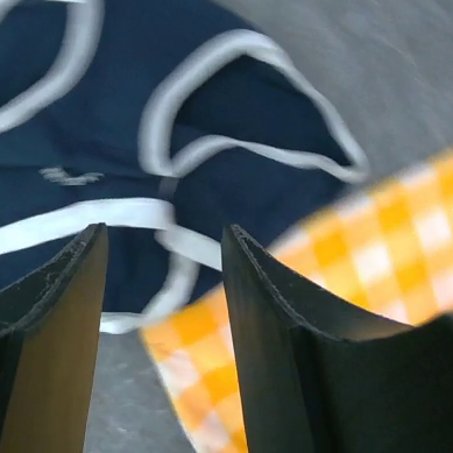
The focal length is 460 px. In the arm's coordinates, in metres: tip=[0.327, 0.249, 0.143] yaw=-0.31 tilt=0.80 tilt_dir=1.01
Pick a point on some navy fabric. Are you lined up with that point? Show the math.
Navy fabric: at (157, 21)
Spot straight below the gripper: (117, 194)
Gap right in the image ~ 0.023 m
Gap up in the image ~ 0.095 m
Image right, in the arm's axes = (cos(yaw), sin(yaw)) = (cos(-0.31), sin(-0.31)) = (0.952, -0.305)
Image up, in the arm's axes = (-sin(yaw), cos(yaw)) = (0.305, 0.952)
Move = gap right * image right + gap up * image up = 0.023 * (0.952, -0.305) + 0.095 * (0.305, 0.952) = (0.051, 0.083) m
New position = tip + move = (0.327, 0.249) + (0.051, 0.083) = (0.378, 0.332) m
Distance to move = sqrt(0.051**2 + 0.083**2) = 0.097 m
Lined up (within 0.02 m)? 0.097 >= 0.02, so no
